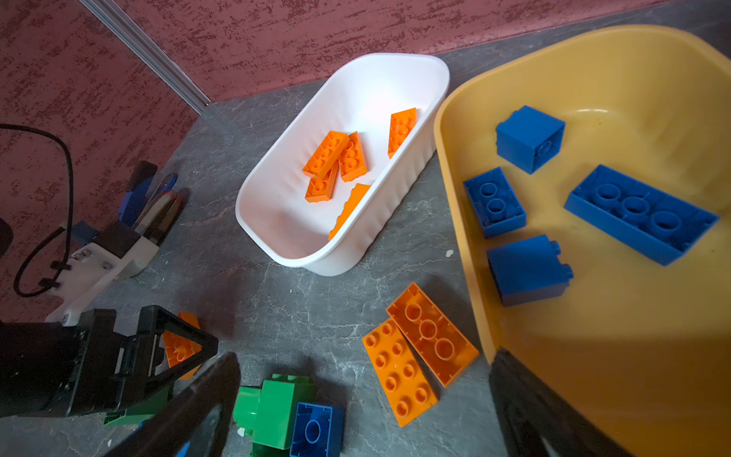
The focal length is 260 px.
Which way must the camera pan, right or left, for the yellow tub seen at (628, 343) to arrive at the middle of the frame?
right
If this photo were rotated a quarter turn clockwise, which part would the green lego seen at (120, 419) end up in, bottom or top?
top
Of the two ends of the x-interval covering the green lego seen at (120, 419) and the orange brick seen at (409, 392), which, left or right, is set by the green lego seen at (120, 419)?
left
